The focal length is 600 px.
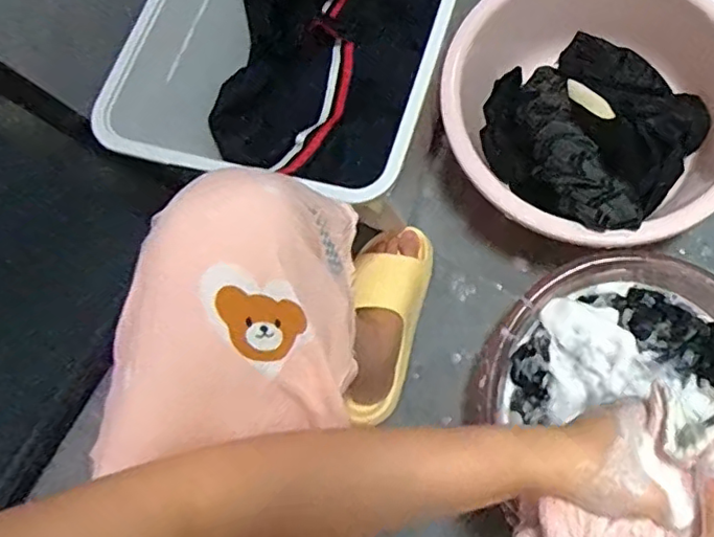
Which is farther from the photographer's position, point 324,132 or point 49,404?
point 324,132

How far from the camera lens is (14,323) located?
60.7 cm

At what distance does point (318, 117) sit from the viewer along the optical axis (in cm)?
83.8

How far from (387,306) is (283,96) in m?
0.32

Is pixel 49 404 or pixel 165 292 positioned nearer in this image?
pixel 165 292

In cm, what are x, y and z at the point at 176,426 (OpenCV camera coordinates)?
(-10.4, 9.1, 42.0)

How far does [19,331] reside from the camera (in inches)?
24.11

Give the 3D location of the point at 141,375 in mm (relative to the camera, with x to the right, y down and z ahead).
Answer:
(-125, 60, 418)

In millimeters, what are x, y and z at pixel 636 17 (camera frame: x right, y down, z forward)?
(410, -368, 782)

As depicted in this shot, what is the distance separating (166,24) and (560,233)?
495 mm

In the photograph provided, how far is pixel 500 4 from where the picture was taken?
2.325 ft

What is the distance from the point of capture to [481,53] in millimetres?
747

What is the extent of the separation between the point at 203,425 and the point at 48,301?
27.4cm

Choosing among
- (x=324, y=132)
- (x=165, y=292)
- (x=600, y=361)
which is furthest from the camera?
(x=324, y=132)

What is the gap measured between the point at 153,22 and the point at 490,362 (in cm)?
52.2

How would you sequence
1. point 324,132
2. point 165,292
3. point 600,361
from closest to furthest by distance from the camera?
point 165,292 → point 600,361 → point 324,132

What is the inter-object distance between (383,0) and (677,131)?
44.2 centimetres

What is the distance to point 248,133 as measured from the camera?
2.630 feet

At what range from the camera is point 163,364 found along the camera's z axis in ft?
1.35

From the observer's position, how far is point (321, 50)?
831mm

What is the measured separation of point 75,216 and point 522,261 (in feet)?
1.66

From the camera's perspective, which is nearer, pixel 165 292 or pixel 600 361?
pixel 165 292

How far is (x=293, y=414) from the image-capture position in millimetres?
439
